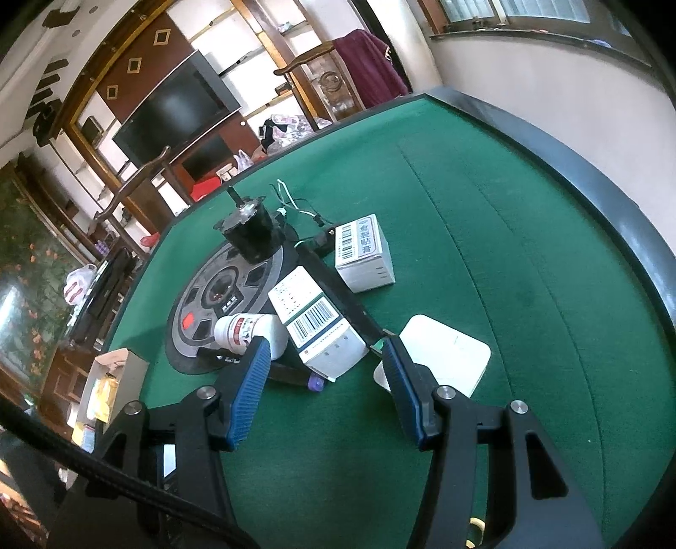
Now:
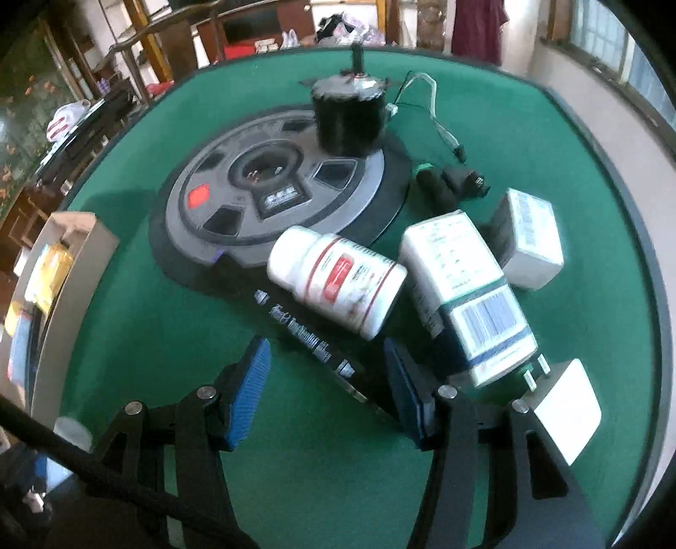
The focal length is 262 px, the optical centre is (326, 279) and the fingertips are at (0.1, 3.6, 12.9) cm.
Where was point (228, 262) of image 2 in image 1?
[203, 350]
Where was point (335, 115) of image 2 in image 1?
[239, 238]
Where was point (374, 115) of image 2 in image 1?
[261, 226]
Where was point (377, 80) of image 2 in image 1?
[255, 202]
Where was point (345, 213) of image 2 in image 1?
[261, 298]
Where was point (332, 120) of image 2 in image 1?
[240, 241]
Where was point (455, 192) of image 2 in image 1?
[321, 248]
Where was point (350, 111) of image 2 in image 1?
[245, 232]
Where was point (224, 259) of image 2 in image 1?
[200, 349]
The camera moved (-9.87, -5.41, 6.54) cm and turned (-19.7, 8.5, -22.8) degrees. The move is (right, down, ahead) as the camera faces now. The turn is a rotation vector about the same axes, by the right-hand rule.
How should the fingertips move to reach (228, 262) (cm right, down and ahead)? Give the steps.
Same point in image 1: (203, 350)
Lens distortion: too large to triangulate
Estimated depth ~ 14.5 cm
Right of the camera ~ -5.7 cm
Down from the camera ~ -1.0 cm
Offset = (right, down, depth) - fingertips = (-5.7, -1.0, 14.5) - (0.1, 3.6, 12.9) = (-5.8, -4.6, 1.6) cm
Would the fingertips close on that exact spot? no
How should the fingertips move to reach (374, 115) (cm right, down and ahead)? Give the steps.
Same point in image 1: (261, 226)
Lens distortion: too large to triangulate
Estimated depth ~ 16.3 cm
Right of the camera ~ 3.6 cm
Down from the camera ~ -12.0 cm
Offset = (right, down, depth) - fingertips = (3.6, -12.0, 16.3) - (0.1, 3.6, 12.9) = (3.5, -15.6, 3.4) cm
Would the fingertips close on that exact spot? no
